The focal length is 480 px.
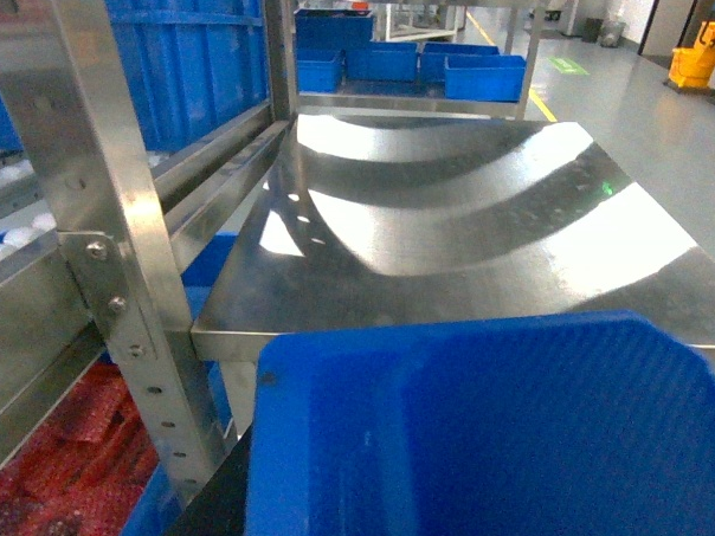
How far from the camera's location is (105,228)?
33.0 cm

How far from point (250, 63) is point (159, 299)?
25.93 inches

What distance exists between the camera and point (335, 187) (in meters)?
0.684

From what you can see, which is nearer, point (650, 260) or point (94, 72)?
point (94, 72)

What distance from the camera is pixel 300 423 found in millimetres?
90

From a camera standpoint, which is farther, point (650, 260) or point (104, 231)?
point (650, 260)

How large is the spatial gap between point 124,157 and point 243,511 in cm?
29.7

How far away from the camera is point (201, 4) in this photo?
69.3cm

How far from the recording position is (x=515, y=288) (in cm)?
48.0

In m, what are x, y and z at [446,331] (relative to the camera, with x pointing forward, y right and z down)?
(0.087, 0.016, 0.012)

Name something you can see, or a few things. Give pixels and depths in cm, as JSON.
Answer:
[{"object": "steel rack", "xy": [105, 217], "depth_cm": 32.5}, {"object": "blue bin", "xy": [146, 514], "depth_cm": 57.2}]

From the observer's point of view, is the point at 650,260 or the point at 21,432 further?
the point at 650,260

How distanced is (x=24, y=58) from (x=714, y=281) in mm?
606

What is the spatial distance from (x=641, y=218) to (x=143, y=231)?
57.5 centimetres

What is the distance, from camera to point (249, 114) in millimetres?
833

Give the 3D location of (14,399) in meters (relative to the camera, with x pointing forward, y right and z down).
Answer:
(0.303, -0.211, 0.082)

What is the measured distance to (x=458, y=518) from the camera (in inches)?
3.23

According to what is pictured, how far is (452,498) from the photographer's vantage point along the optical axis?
0.080 meters
